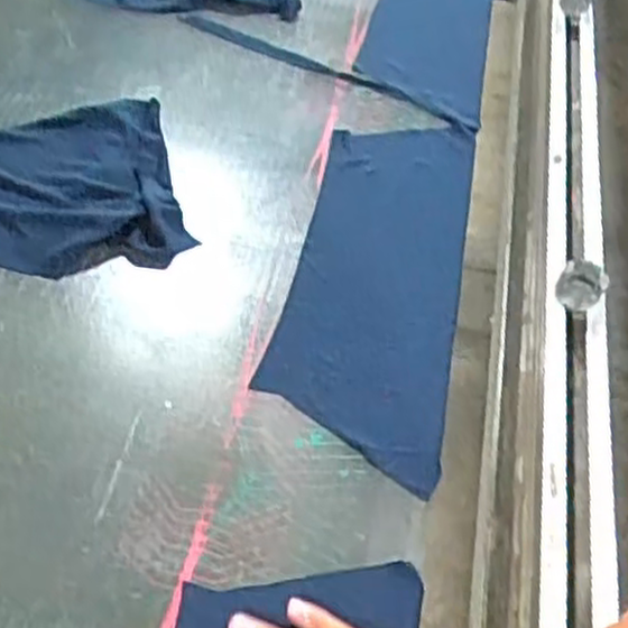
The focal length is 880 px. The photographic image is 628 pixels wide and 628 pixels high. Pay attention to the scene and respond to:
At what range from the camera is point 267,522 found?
0.619 m

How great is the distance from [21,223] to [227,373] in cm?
23.3

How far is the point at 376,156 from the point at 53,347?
15.04 inches

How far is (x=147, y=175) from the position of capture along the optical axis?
31.49 inches

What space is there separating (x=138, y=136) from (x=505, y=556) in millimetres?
501

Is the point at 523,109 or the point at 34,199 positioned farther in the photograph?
the point at 523,109

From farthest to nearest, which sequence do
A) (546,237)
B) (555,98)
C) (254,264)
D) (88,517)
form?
(555,98) > (546,237) > (254,264) > (88,517)

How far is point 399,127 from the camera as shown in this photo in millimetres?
914

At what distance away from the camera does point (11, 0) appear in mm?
959

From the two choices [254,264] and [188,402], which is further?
[254,264]

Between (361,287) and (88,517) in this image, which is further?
(361,287)

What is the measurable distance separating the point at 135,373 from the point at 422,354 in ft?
0.780

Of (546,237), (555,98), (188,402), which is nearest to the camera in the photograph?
(188,402)

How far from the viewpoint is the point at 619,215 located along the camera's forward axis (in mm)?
1863

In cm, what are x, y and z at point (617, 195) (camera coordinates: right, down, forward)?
(64.3, -25.2, 188.3)

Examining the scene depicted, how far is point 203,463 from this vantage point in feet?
2.093

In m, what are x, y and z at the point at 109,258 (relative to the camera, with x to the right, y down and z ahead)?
(-0.172, -0.047, 0.735)

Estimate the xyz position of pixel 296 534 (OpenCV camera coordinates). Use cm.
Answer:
(-1.2, 15.2, 61.7)

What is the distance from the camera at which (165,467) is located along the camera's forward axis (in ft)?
2.074

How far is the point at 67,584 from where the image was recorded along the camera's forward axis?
569mm

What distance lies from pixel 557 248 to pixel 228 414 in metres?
0.386

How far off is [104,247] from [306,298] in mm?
177

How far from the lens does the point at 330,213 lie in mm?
825
